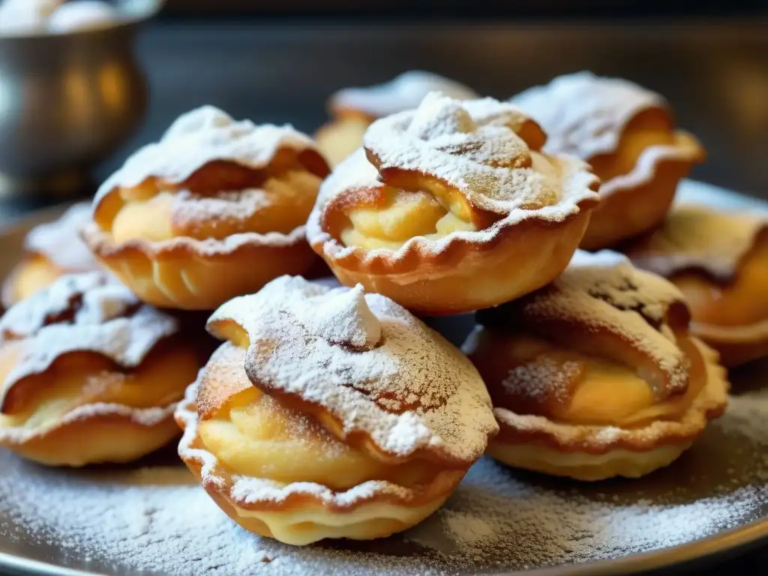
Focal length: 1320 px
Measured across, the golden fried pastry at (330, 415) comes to seven centimetres.
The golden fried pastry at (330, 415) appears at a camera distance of thirty centimetres.
